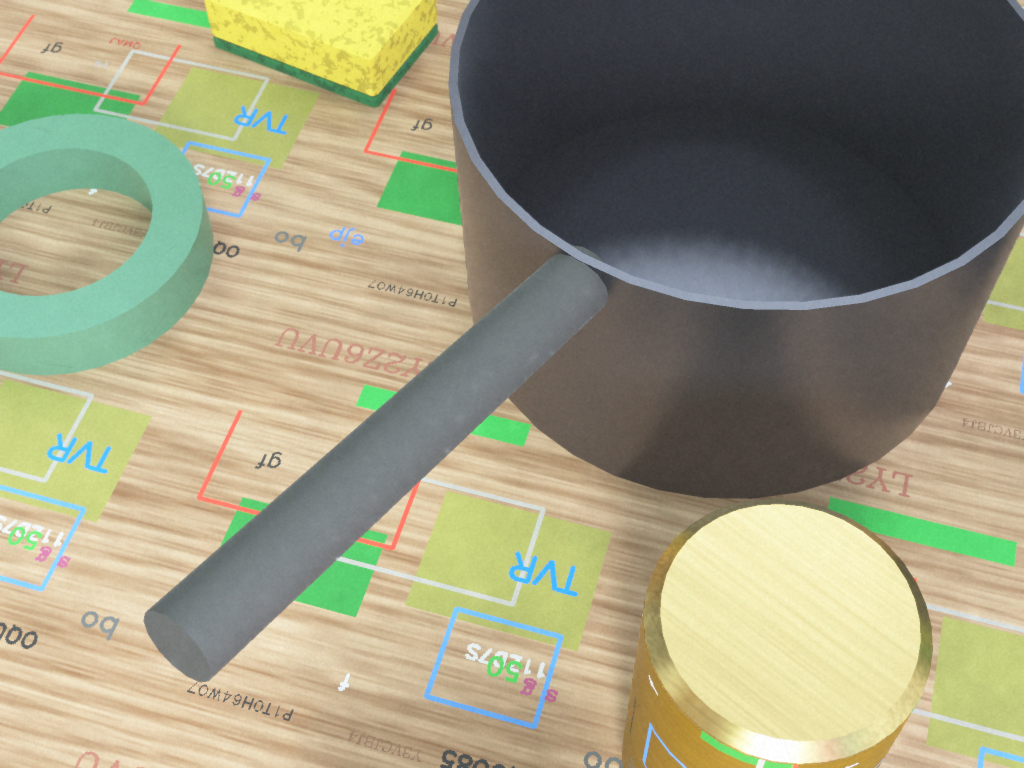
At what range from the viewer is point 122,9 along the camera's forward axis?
65.9 centimetres

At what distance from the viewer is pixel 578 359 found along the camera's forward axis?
46.7 centimetres

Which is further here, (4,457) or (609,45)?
(609,45)

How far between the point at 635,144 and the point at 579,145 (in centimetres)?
2.4

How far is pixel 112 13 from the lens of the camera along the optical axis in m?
0.66

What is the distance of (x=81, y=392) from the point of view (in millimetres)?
538

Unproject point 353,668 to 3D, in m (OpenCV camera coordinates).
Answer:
(-0.053, 0.095, 0.474)

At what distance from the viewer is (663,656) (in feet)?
1.18

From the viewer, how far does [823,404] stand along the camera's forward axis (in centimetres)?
46.0

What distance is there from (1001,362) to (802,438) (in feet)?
0.37

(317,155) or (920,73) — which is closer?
(920,73)

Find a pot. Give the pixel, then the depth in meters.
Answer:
(691,201), 0.584 meters

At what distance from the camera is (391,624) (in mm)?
482

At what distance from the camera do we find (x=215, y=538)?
0.50 m

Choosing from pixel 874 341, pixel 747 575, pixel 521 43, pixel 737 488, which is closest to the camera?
pixel 747 575

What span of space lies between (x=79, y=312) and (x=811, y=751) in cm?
31.9

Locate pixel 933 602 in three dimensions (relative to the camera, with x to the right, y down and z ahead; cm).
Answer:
(14.4, 7.5, 48.5)

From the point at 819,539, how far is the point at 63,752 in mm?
253
